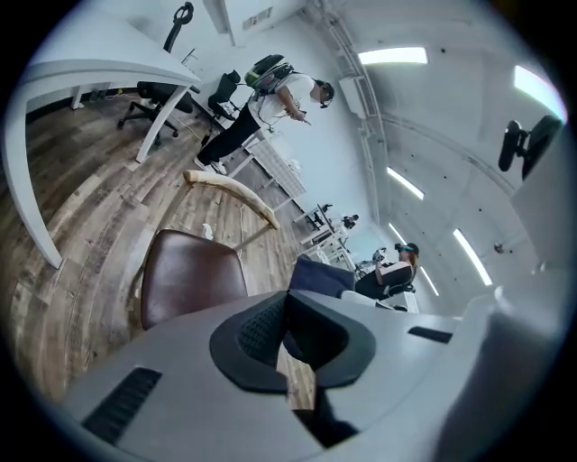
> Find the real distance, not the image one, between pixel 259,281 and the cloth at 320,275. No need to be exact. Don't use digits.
One thousand one hundred eighty-three millimetres.
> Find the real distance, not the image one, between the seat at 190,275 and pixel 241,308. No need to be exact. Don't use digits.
Four hundred twenty-six millimetres.
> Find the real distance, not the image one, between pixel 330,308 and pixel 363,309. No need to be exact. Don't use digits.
Twenty-one millimetres.
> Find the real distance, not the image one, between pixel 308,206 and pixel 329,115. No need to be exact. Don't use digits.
Two thousand eight hundred forty-five millimetres.
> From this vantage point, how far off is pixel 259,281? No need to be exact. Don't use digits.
One thousand two hundred thirty-five millimetres.
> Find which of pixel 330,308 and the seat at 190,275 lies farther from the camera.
The seat at 190,275.
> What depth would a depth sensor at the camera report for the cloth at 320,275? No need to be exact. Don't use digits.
One hundred eighty-four millimetres.
